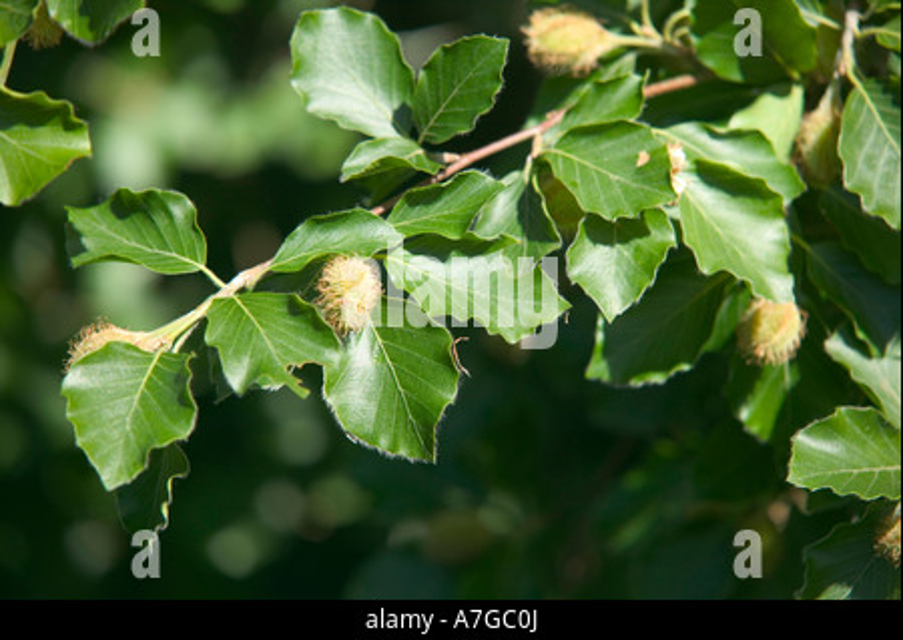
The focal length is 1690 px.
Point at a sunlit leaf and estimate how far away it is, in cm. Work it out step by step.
Location: (394, 386)
Edge pixels: (390, 454), (402, 309)
Span in pixels = √((402 − 390)² + (454 − 309)²) = 145 px
Physical span ≈ 4.6 cm
Depth = focal length × physical span ÷ span in pixels = 1690 × 4.6 ÷ 145 = 53.6 cm
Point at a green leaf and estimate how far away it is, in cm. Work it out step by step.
Location: (476, 283)
Edge pixels: (388, 257), (564, 309)
Span in pixels = √((564 − 388)² + (309 − 257)²) = 184 px
Physical span ≈ 5.9 cm
Depth = focal length × physical span ÷ span in pixels = 1690 × 5.9 ÷ 184 = 54.2 cm
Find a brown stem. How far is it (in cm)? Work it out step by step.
Location: (526, 137)
Edge pixels: (374, 209), (695, 77)
Span in pixels = √((695 − 374)² + (209 − 77)²) = 347 px
Physical span ≈ 12.7 cm
Depth = focal length × physical span ÷ span in pixels = 1690 × 12.7 ÷ 347 = 61.9 cm
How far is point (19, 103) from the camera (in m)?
0.52
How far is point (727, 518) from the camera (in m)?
0.77
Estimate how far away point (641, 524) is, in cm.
81.0
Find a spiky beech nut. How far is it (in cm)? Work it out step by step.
Location: (113, 336)
Edge pixels: (69, 346), (169, 338)
Span in pixels = √((169 − 69)² + (346 − 338)²) = 100 px
Physical span ≈ 3.2 cm
Depth = focal length × physical span ÷ span in pixels = 1690 × 3.2 ÷ 100 = 54.1 cm
